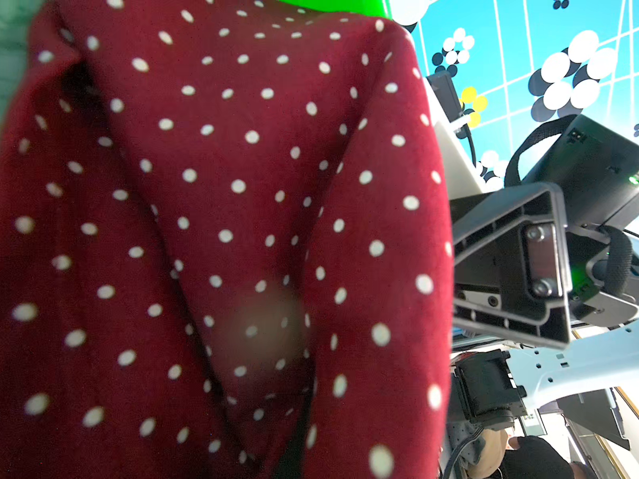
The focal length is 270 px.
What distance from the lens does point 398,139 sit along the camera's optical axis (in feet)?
0.221

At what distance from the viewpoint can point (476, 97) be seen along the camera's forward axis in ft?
1.605

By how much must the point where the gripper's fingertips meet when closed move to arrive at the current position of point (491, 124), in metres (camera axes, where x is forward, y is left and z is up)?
(0.406, -0.338, 0.263)

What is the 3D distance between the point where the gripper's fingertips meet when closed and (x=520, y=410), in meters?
0.389

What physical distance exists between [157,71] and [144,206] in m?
0.035

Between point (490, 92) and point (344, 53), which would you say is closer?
point (344, 53)

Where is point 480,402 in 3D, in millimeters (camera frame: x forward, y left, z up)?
(73, -45, -42)

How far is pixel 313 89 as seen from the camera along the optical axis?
0.264 ft

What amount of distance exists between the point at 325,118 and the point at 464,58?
21.50 inches

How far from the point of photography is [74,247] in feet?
0.247

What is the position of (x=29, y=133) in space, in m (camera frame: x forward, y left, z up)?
(0.068, 0.068, 0.024)

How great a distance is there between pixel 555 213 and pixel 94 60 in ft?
0.537

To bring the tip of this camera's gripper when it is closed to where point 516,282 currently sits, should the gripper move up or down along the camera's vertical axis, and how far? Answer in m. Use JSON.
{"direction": "up", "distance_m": 0.029}

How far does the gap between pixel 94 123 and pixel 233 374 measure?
7.8 cm

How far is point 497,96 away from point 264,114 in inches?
23.08

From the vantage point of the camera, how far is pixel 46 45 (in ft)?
0.244

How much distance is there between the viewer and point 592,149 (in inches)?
5.89

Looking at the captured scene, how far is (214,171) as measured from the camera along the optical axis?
0.252 ft

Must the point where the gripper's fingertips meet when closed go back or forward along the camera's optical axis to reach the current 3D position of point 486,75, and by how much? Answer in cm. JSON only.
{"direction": "forward", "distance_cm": 37.4}

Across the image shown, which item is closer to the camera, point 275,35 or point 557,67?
point 275,35

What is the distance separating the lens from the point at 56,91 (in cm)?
7.4

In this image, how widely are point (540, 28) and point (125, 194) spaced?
2.173ft

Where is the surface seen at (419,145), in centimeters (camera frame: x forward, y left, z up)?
(6.7, -2.6, 2.3)

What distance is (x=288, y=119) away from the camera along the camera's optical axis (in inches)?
3.15

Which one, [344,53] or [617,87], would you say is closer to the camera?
[344,53]
